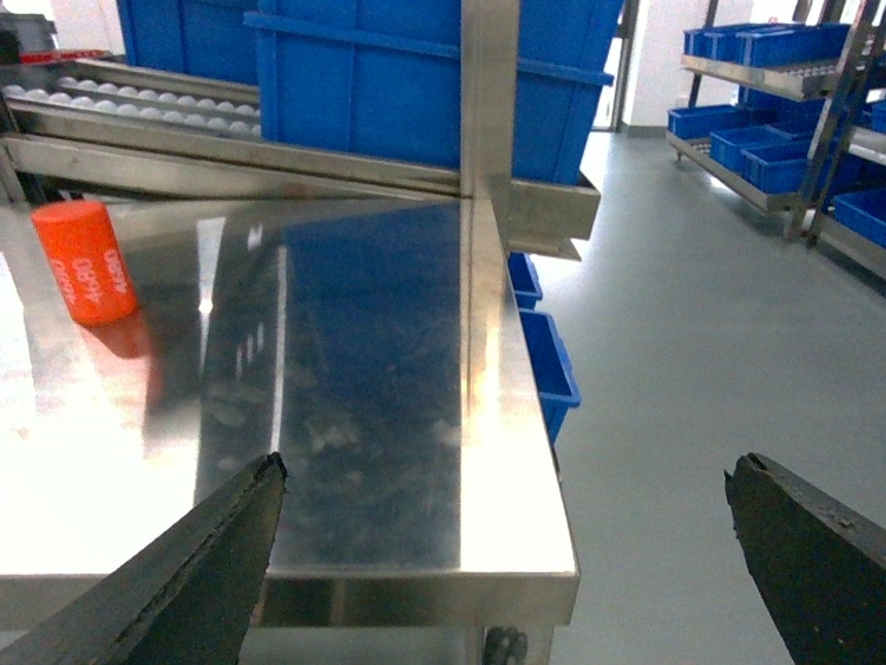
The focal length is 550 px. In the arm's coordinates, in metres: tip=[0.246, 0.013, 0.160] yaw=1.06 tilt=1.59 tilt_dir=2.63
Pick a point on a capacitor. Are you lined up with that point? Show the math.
Capacitor: at (86, 261)
Where the gripper would land if lowered vertically: below the picture
Offset right in the picture: about -0.278 m
Offset up in the picture: about 0.294 m
Picture right, in the arm's axes = (cos(yaw), sin(yaw)) = (cos(1.06), sin(1.06)) = (0.489, 0.872)
Picture up, in the arm's axes = (-sin(yaw), cos(yaw)) = (-0.872, 0.489)
Move = offset right * picture right + offset up * picture up = -0.278 * (0.489, 0.872) + 0.294 * (-0.872, 0.489) = (-0.392, -0.099) m
Target = tip + move = (0.246, 0.013) + (-0.392, -0.099) = (-0.146, -0.086) m
Length of the move = sqrt((-0.392)^2 + (-0.099)^2) = 0.404 m
Lined up (within 0.02 m)? 0.404 >= 0.02, so no
